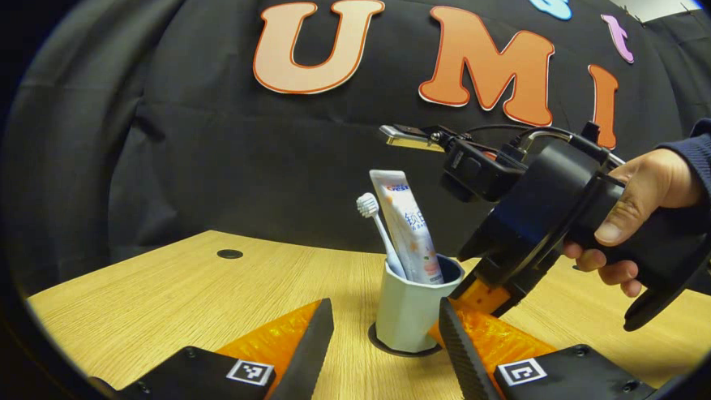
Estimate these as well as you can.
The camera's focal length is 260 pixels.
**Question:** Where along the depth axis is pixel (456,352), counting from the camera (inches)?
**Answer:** 3.9 inches

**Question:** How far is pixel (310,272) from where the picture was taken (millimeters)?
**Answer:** 490 millimeters

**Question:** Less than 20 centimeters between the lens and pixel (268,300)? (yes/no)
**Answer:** no

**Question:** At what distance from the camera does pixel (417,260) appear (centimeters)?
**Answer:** 23.2 centimeters

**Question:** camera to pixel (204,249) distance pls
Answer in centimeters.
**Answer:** 51.4 centimeters

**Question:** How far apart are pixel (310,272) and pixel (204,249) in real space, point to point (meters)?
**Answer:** 0.259 meters

